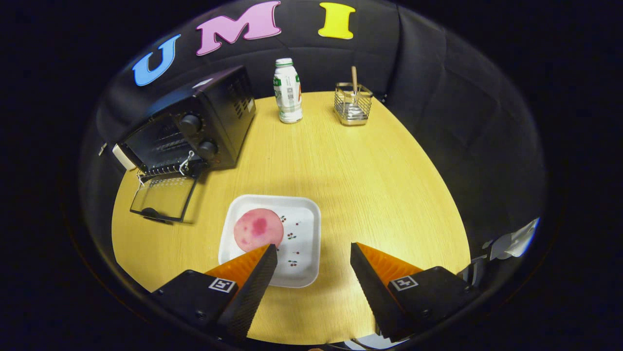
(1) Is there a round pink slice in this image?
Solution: Yes
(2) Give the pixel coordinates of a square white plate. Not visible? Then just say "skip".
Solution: <302, 234>
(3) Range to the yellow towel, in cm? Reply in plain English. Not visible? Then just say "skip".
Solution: skip
